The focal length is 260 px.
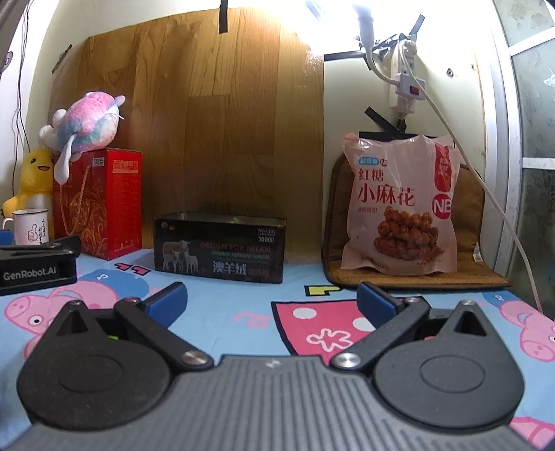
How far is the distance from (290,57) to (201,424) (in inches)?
21.32

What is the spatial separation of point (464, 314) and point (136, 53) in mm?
696

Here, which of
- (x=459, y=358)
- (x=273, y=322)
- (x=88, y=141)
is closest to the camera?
(x=459, y=358)

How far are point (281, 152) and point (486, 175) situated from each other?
48.7 centimetres

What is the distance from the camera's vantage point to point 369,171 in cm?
40.2

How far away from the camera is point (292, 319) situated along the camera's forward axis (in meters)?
0.26

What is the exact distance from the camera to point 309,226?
495 millimetres

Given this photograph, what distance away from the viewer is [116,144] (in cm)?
49.6

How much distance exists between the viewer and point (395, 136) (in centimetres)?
44.7

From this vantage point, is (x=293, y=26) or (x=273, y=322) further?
(x=293, y=26)

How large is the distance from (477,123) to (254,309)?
61.9 centimetres

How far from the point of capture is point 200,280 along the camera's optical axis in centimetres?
35.5

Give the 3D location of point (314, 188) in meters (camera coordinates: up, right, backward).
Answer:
(0.064, 0.081, -0.476)

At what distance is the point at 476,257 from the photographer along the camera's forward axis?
1.430 ft

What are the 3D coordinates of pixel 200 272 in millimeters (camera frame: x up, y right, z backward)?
(-74, -104, -371)

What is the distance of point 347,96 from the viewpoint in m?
0.45

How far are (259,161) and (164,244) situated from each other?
0.22 m

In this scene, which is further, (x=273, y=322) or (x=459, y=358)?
(x=273, y=322)

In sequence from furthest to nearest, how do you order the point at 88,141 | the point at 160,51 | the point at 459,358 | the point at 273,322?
the point at 160,51
the point at 88,141
the point at 273,322
the point at 459,358

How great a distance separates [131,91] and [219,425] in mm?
632

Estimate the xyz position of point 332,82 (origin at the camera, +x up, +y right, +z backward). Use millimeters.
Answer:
(275, 121, -445)

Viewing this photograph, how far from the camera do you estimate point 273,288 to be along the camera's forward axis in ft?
1.14

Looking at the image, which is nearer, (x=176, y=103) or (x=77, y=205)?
(x=77, y=205)
